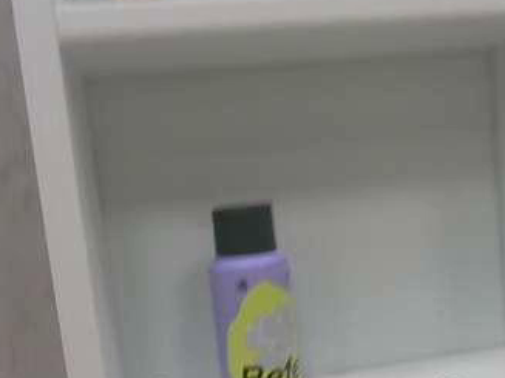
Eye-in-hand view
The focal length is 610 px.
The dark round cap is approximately 3.1 cm in width.
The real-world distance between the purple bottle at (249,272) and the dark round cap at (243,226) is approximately 2.5 cm.
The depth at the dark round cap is 33.1 cm.
